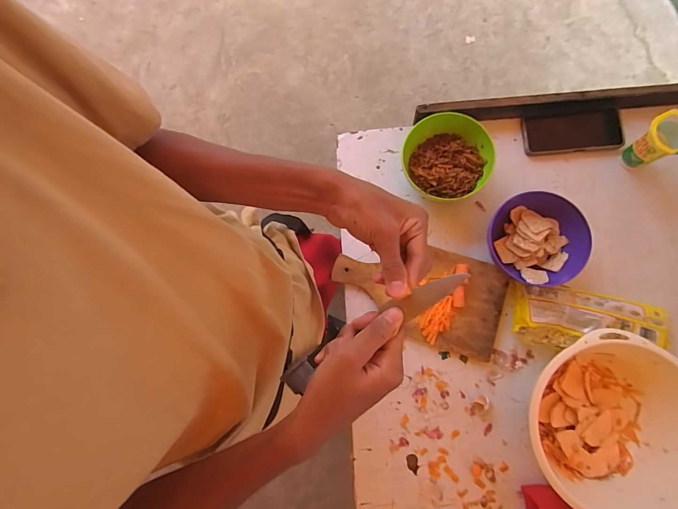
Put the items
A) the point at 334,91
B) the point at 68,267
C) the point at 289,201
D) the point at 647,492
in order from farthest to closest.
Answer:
1. the point at 334,91
2. the point at 647,492
3. the point at 289,201
4. the point at 68,267

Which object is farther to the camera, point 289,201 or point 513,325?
point 513,325

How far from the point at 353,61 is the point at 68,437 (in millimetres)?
1733

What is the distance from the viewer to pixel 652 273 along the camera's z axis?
1.951ft

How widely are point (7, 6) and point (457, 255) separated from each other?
59.6cm

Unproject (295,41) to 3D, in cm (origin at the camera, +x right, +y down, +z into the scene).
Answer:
(-20.0, -97.1, 158.1)

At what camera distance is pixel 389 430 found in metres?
0.586

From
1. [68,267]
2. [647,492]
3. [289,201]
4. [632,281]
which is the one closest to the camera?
[68,267]

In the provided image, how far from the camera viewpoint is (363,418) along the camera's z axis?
59.5cm

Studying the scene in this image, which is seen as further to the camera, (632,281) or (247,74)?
(247,74)

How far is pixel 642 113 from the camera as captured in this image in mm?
655

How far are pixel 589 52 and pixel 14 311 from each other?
6.628 ft

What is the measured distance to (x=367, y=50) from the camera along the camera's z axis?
158.4 centimetres

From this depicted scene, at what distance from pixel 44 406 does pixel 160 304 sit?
0.090m

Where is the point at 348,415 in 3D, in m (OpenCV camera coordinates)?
(0.008, 0.131, 0.283)

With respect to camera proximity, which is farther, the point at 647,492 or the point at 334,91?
the point at 334,91

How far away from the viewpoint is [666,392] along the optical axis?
20.24 inches

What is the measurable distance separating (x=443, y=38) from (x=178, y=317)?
175.7cm

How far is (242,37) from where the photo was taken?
1.627 meters

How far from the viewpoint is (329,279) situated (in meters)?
0.627

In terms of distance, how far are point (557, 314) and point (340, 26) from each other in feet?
5.284

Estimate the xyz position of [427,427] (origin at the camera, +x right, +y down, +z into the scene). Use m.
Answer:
(0.149, 0.290, 0.582)

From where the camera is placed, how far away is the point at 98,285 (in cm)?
20.1
